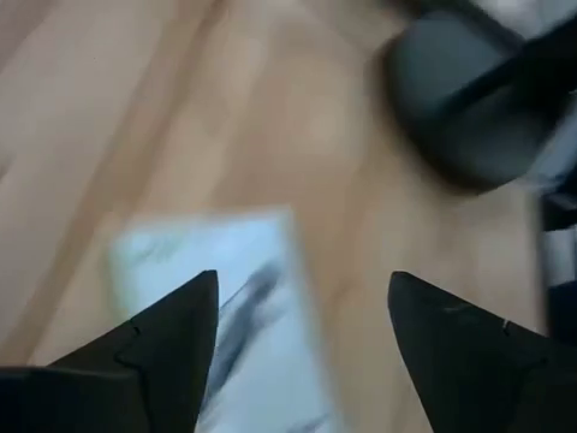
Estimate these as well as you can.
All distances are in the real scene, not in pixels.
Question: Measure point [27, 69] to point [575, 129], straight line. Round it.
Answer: ~17 inches

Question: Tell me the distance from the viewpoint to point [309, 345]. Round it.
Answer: ~7 inches

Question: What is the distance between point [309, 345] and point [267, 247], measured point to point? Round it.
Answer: ~2 inches

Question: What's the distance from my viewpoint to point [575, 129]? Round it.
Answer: ~14 inches

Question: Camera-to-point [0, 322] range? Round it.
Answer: ~5 inches

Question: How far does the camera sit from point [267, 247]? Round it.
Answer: ~7 inches

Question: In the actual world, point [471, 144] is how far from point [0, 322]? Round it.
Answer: ~11 inches

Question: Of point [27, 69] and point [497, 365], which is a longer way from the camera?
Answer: point [27, 69]

